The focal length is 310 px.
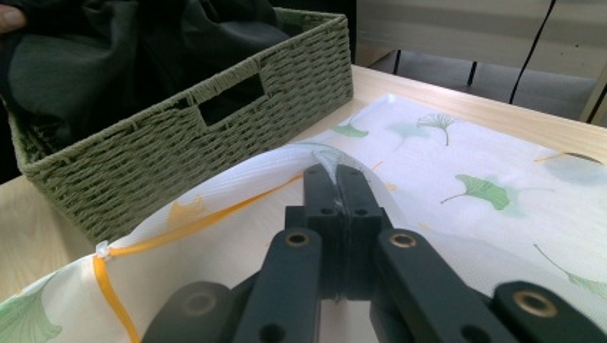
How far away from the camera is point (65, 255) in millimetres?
319

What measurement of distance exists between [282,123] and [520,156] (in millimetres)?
262

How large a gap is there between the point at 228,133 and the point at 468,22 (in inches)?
52.36

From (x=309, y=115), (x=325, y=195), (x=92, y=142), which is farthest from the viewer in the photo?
(x=309, y=115)

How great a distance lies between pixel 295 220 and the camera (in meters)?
0.09

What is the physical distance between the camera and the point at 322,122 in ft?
1.42

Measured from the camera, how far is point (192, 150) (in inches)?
12.74

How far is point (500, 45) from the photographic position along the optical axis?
1.24 metres

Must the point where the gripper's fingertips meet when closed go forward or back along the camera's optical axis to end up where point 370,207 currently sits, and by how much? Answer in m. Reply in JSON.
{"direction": "back", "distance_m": 0.027}

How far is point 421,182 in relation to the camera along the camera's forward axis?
1.017 ft

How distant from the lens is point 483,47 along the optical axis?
1291mm

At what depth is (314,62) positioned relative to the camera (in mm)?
390

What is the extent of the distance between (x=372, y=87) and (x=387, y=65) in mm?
1596

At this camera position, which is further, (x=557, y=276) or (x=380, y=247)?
(x=557, y=276)

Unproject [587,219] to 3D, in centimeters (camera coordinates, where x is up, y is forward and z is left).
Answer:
(-3.9, 24.8, -22.9)

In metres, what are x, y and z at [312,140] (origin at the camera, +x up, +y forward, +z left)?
(0.039, 0.403, -0.012)

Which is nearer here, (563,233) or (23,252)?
(563,233)

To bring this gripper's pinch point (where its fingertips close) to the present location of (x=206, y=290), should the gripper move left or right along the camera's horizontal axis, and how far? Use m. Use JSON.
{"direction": "left", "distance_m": 0.027}

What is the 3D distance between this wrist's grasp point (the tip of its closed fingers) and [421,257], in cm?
5.1

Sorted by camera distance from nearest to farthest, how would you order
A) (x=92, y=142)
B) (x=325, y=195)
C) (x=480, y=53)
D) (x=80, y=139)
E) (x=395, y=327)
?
(x=395, y=327), (x=325, y=195), (x=92, y=142), (x=80, y=139), (x=480, y=53)

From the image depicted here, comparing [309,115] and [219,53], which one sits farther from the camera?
[309,115]

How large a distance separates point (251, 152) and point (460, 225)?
0.24m

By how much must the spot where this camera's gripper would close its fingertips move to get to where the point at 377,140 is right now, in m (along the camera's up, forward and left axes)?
(0.043, 0.262, -0.080)

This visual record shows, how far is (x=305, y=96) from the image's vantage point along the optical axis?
40.2cm

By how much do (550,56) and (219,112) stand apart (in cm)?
134.2

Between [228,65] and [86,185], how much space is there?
7.54 inches

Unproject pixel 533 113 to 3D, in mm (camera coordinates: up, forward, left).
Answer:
(70, 374, -279)
